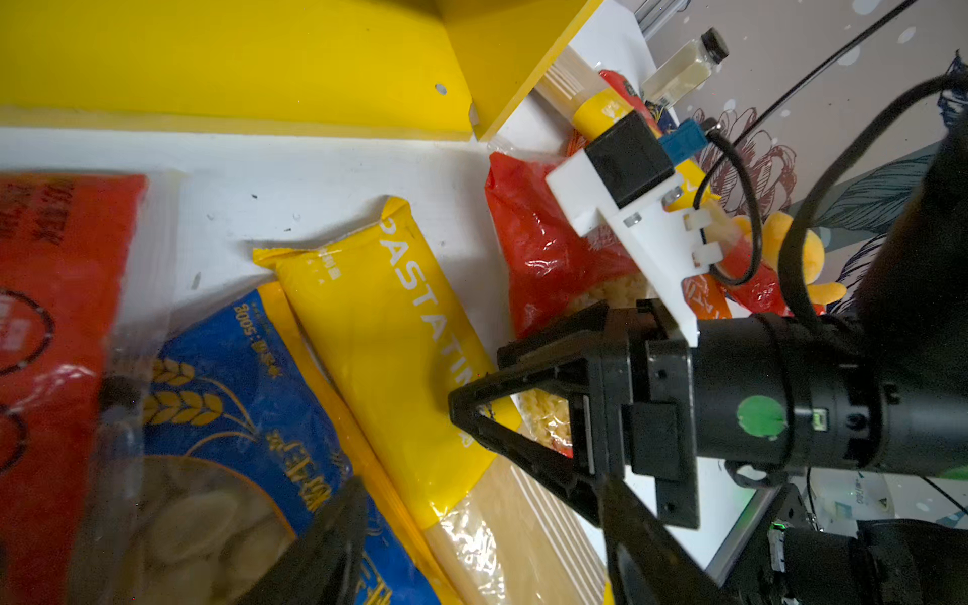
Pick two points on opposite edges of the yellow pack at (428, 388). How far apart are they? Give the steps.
Physical size ≈ 13.8 cm
Endpoints: (337, 241), (482, 474)
Size in the image = √((482 − 337)² + (474 − 241)²) = 274 px
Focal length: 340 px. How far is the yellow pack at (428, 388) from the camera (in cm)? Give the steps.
Depth = focal length × physical size ÷ size in the image = 340 × 13.8 ÷ 274 = 17.1 cm
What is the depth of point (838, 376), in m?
0.12
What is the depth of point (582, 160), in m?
0.14
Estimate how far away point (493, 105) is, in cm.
27.0
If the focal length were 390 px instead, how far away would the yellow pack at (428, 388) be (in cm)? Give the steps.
Depth = focal length × physical size ÷ size in the image = 390 × 13.8 ÷ 274 = 19.6 cm
